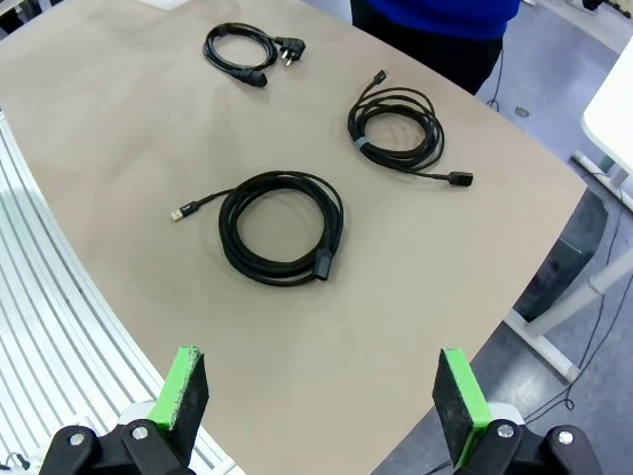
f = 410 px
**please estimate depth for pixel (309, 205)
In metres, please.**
0.501 metres

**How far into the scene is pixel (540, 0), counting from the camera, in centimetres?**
258.9 centimetres

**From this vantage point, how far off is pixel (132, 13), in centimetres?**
74.7 centimetres

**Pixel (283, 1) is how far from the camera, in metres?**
0.742 metres

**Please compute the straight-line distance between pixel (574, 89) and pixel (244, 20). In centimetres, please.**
212.5 centimetres

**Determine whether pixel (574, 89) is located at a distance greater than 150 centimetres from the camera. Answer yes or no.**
Yes

